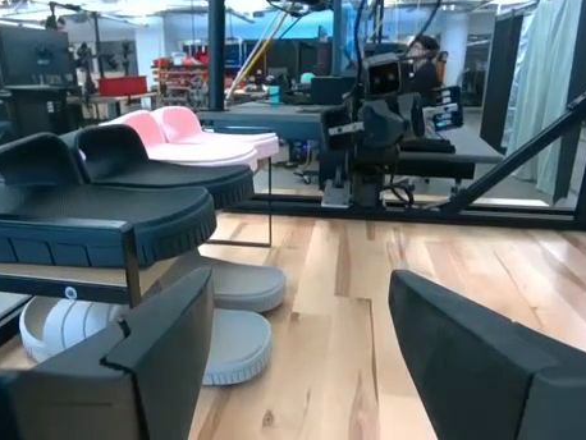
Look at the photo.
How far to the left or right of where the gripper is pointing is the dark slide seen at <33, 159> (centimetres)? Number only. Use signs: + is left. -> 17.9
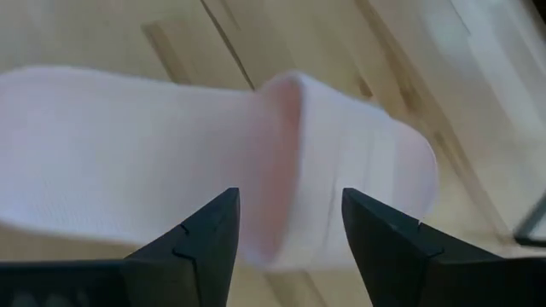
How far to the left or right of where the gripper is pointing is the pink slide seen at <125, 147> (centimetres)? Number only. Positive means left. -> 8.2
